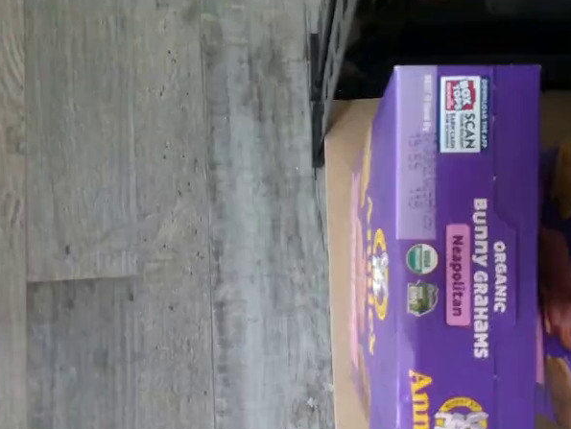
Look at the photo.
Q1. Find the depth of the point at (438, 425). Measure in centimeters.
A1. 18 cm

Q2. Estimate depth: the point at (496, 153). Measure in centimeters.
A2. 19 cm

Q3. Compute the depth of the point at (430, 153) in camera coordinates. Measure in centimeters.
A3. 19 cm

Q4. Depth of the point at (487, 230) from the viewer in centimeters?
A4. 18 cm

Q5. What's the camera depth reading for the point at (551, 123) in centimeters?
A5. 38 cm

